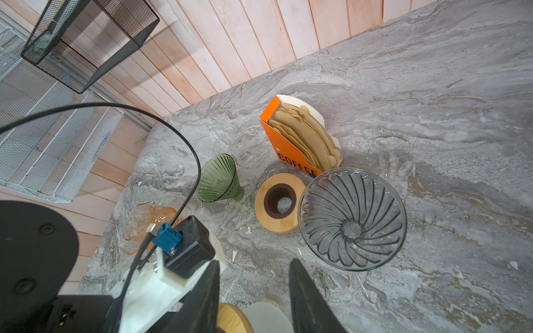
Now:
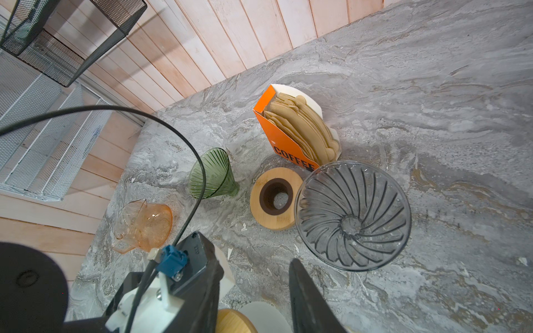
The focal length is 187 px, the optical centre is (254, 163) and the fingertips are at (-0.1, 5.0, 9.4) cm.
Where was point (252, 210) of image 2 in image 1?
[257, 213]
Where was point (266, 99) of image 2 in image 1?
[271, 108]
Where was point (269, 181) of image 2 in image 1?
[273, 186]
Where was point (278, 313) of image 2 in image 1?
[281, 313]
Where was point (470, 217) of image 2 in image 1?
[464, 223]
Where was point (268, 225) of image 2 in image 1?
[271, 228]
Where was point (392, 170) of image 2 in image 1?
[390, 177]
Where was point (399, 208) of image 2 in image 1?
[396, 213]
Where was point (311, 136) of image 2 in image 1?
[313, 144]
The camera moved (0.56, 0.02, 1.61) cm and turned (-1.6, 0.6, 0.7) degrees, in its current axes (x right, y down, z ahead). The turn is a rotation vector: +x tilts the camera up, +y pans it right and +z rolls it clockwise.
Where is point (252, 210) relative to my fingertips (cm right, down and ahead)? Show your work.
Match in image 1: (257, 213)
Lens distortion: small
Without the rotation = (257, 213) rotated by (1.6, -0.6, -0.7) degrees = (256, 207)
Disparity in x = 256 - 252 = 4 px, too small to triangulate
Depth ≈ 31.9 cm
Right of the camera ≈ -0.2 cm
Down from the camera ≈ 7.5 cm
From the fingertips = (right, down, depth) - fingertips = (-0.2, 7.5, 31.9) - (-0.1, 5.0, 9.4) = (-0.1, 2.5, 22.5) cm
Between the fingers? no
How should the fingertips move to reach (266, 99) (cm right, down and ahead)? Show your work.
Match in image 1: (271, 108)
Lens distortion: small
Without the rotation = (271, 108) rotated by (1.6, -0.6, -0.7) degrees = (268, 102)
Disparity in y = 102 - 99 = 3 px, too small to triangulate
Depth ≈ 29.6 cm
Right of the camera ≈ 2.0 cm
Down from the camera ≈ -9.5 cm
From the fingertips = (right, down, depth) - fingertips = (2.0, -9.5, 29.6) - (-0.1, 5.0, 9.4) = (2.1, -14.5, 20.2) cm
Between the fingers? no
